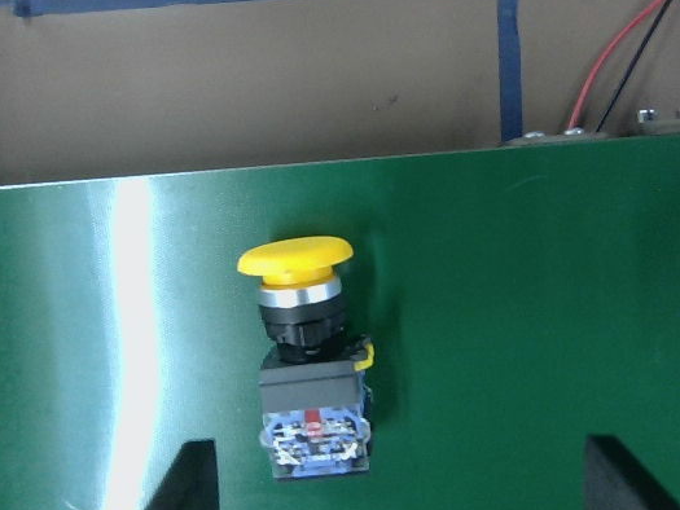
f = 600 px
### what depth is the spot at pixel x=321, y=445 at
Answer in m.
Roughly 0.211 m.

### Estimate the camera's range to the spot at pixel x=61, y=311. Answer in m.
Roughly 0.238 m.

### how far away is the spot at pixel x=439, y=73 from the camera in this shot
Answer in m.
Roughly 0.281 m.

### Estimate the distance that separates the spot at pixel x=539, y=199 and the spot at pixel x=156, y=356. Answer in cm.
Roughly 15.7 cm.

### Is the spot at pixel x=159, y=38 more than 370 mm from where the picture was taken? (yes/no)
No.

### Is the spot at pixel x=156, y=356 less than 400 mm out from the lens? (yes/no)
Yes.

